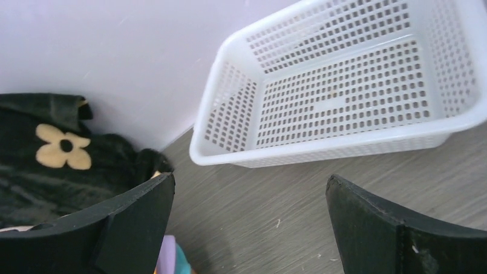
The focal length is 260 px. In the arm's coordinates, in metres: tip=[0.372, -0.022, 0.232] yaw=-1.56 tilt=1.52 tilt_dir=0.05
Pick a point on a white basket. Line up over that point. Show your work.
White basket: at (351, 78)
Where the gripper would land: (355, 258)
Gap right in the image ~ 0.059 m
Gap up in the image ~ 0.253 m
Image right, in the arm's axes = (cos(yaw), sin(yaw)) = (cos(-1.56), sin(-1.56)) = (0.011, -1.000)
Image up, in the arm's axes = (-sin(yaw), cos(yaw)) = (1.000, 0.011)
Move = gap right * image right + gap up * image up = 0.059 * (0.011, -1.000) + 0.253 * (1.000, 0.011) = (0.254, -0.056) m
Goal = tip + move = (0.372, -0.022) + (0.254, -0.056) = (0.626, -0.078) m
Length of the move = sqrt(0.254**2 + (-0.056)**2) = 0.260 m
Lined up before the move (within 0.02 m)? 0.260 >= 0.02, so no
